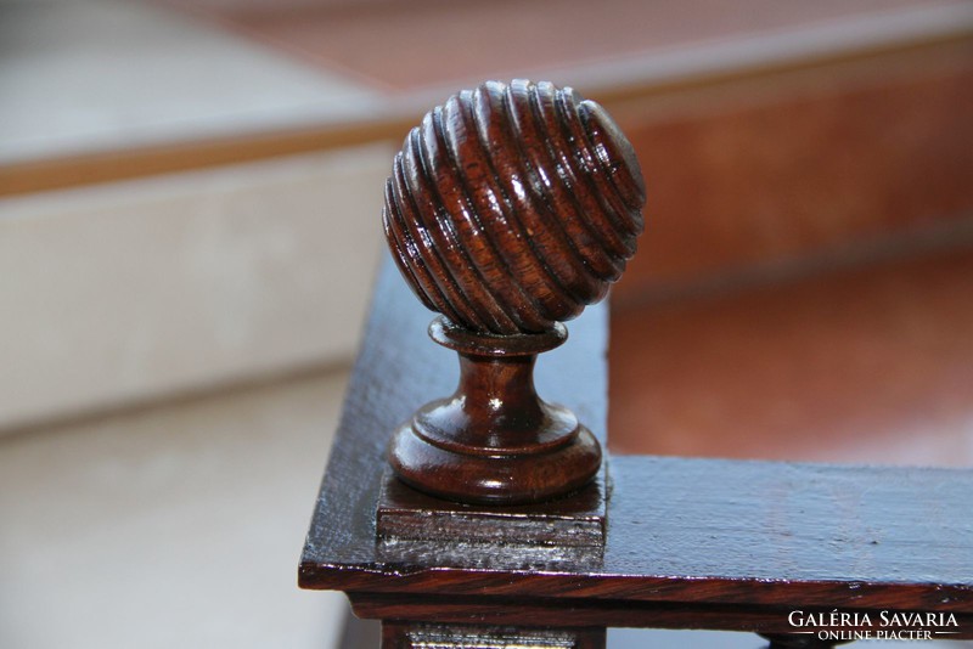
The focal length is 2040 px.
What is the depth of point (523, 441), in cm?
45.0
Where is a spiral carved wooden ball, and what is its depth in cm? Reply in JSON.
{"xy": [515, 207], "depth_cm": 42.4}
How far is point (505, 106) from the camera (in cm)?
42.8
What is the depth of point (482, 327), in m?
0.44
